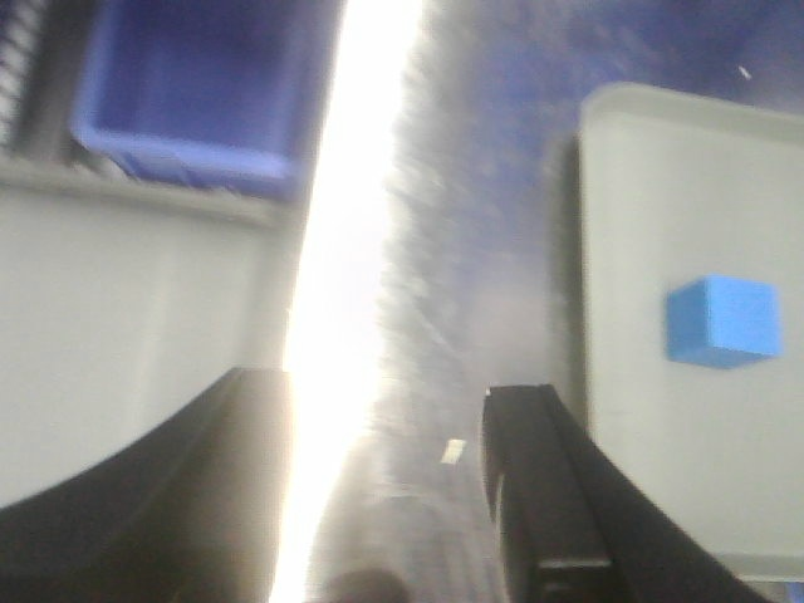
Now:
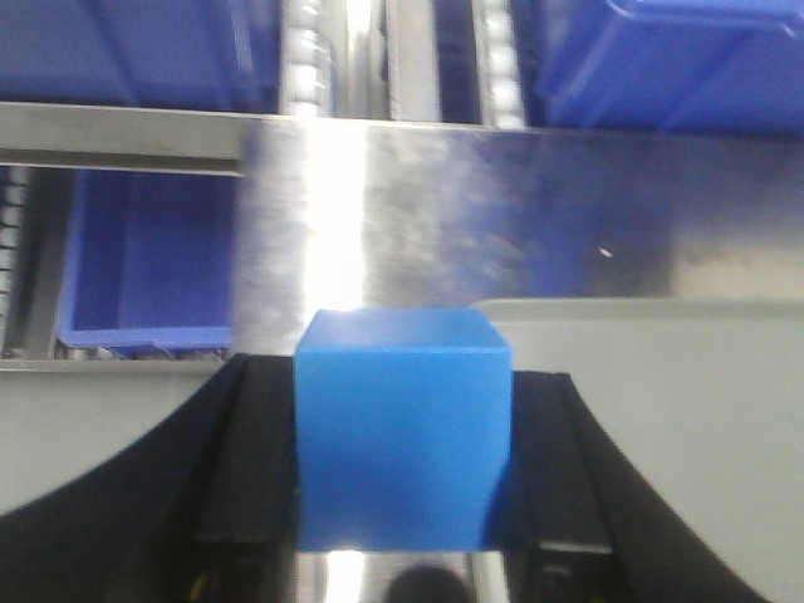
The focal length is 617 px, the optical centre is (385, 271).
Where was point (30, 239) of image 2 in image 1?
[37, 35]
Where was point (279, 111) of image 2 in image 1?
out of view
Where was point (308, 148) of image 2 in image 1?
out of view
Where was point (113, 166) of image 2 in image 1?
out of view
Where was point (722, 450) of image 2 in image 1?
out of view
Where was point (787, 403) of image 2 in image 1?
out of view
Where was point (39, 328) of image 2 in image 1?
[41, 133]
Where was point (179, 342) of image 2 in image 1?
[202, 159]
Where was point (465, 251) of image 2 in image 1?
[597, 42]
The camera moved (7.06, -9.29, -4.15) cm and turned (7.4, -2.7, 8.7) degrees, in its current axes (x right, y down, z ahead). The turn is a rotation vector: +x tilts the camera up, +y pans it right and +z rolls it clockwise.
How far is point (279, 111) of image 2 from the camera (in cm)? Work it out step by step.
Same point in image 1: out of view, so can't triangulate
Estimated depth ~ 46.9 cm
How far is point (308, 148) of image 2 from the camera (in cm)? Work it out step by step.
Same point in image 1: out of view, so can't triangulate
Estimated depth ~ 44.3 cm
